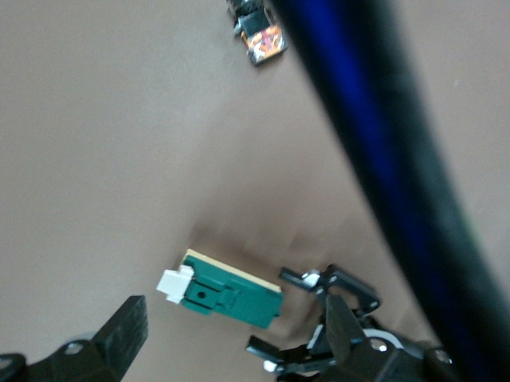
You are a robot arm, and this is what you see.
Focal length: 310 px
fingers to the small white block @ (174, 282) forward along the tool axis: 13.9 centimeters
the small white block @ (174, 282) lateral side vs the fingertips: left
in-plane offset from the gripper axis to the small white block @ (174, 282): 7.0 centimeters to the left, 4.7 centimeters down
